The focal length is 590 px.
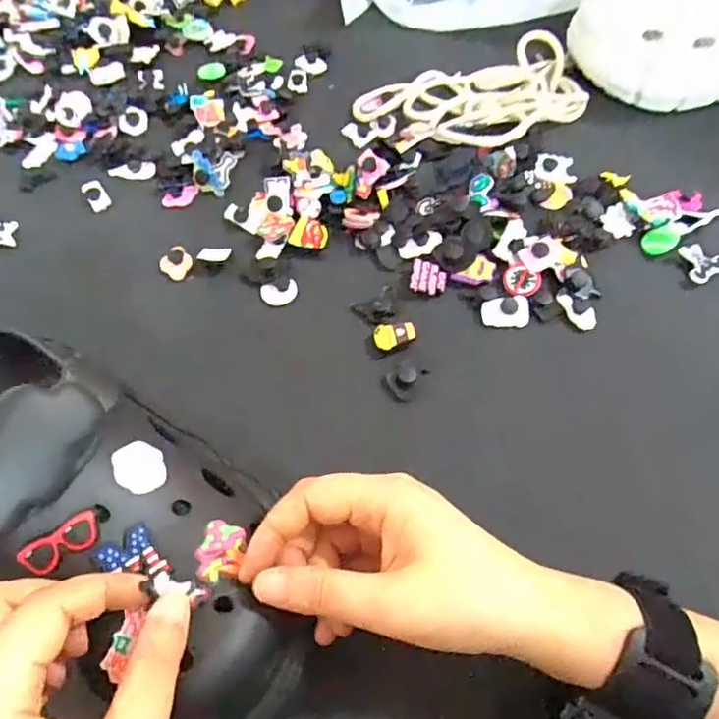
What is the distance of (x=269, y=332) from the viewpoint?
40.2cm

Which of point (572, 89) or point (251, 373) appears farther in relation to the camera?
point (572, 89)

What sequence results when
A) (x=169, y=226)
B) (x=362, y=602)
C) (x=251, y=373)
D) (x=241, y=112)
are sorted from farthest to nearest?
(x=241, y=112), (x=169, y=226), (x=251, y=373), (x=362, y=602)

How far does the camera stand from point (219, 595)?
0.248 m

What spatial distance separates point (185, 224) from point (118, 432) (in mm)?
221

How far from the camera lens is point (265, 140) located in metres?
0.484

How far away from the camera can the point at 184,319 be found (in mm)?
405

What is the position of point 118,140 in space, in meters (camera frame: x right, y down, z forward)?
(-0.198, -0.179, 0.488)

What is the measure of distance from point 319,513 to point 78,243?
1.003 feet

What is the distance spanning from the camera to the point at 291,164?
0.459m

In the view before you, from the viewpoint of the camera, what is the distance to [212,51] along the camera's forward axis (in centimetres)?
54.7

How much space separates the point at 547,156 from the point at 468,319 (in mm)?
167

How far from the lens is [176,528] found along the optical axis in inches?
10.30

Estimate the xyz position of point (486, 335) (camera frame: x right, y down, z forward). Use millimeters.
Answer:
(84, -16, 391)

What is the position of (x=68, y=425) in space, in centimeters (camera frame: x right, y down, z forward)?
(-11.9, 2.7, 24.2)

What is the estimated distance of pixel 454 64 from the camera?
531 mm

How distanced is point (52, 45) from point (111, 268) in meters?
0.271

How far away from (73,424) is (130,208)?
26.3 cm

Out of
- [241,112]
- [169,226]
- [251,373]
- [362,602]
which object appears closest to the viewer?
[362,602]

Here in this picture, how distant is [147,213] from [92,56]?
0.205m

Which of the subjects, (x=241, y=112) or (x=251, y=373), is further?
(x=241, y=112)

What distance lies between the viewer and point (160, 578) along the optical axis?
236 millimetres

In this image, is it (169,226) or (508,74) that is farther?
(508,74)
